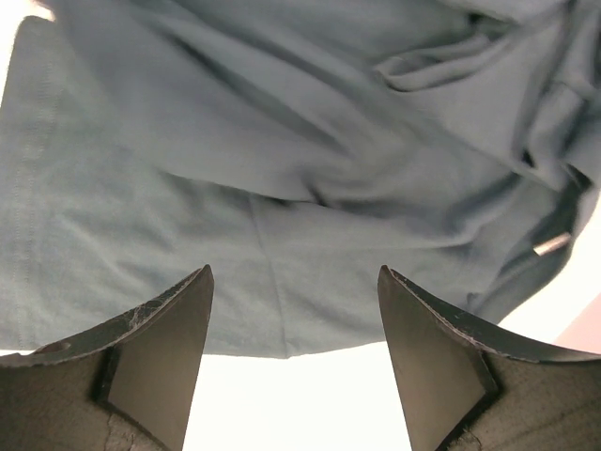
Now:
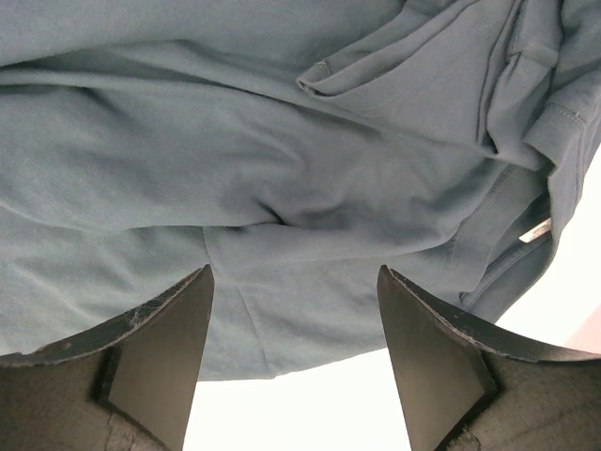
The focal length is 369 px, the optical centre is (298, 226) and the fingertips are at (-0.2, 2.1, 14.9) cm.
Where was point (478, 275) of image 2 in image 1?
[489, 278]
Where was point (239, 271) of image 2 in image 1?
[276, 247]
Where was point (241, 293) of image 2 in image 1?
[273, 270]
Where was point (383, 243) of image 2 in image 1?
[409, 237]
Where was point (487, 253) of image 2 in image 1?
[501, 259]
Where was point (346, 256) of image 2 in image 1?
[375, 246]
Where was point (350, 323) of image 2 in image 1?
[368, 311]
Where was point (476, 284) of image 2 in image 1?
[487, 286]
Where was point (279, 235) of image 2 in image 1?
[318, 216]
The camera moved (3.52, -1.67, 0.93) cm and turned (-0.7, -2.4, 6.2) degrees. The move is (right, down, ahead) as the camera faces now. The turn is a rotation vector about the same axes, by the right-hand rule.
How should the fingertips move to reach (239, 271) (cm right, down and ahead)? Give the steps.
In image 1: (276, 247)
Lens distortion: small
Corrected for the turn = (276, 247) rotated by (0.7, 2.4, -6.2) degrees = (294, 244)
Parallax in x = 294 - 239 = 55 px
Pixels from centre = 294 - 298 = -4 px
Depth = (focal length * move right - pixels from centre * move ahead) / parallax = (369 * 3.52 - (-4) * 0.93) / 55 = (1298.88 - (-3.72)) / 55 = 1302.6 / 55 = 23.7 cm
Right of the camera = (x - centre x) * depth / focal length = (239 - 298) * 23.7 / 369 = -3.8 cm
Down from the camera = (y - centre y) * depth / focal length = (271 - 226) * 23.7 / 369 = 2.9 cm
From the fingertips = (right, down, depth) - fingertips = (-3.8, 2.9, 23.7) - (-0.2, 2.1, 14.9) = (-3.6, 0.8, 8.8) cm
Would closing now pinch that exact spot? no
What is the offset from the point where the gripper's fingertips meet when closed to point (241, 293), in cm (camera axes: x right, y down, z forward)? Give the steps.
In image 1: (273, 270)
Lens distortion: small
Corrected for the turn = (273, 270) rotated by (0.7, 2.4, -6.2) degrees = (293, 267)
Parallax in x = 293 - 241 = 52 px
Pixels from centre = 293 - 298 = -5 px
Depth = (focal length * move right - pixels from centre * move ahead) / parallax = (369 * 3.52 - (-5) * 0.93) / 52 = (1298.88 - (-4.65)) / 52 = 1303.53 / 52 = 25.1 cm
Right of the camera = (x - centre x) * depth / focal length = (241 - 298) * 25.1 / 369 = -3.9 cm
Down from the camera = (y - centre y) * depth / focal length = (293 - 226) * 25.1 / 369 = 4.6 cm
From the fingertips = (right, down, depth) - fingertips = (-3.9, 4.6, 25.1) - (-0.2, 2.1, 14.9) = (-3.7, 2.5, 10.2) cm
Would closing now pinch that exact spot? no
